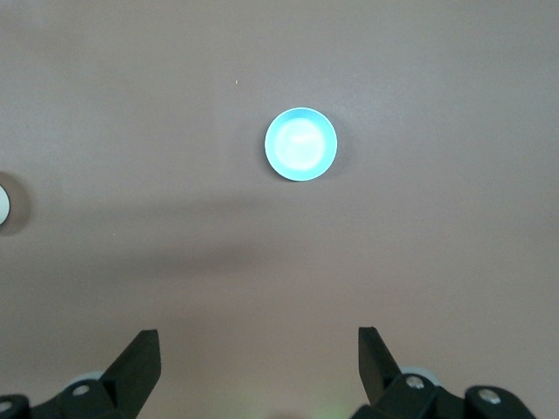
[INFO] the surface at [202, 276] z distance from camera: 645 millimeters
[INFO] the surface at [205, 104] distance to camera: 587 millimeters
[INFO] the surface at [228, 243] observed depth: 633 millimeters
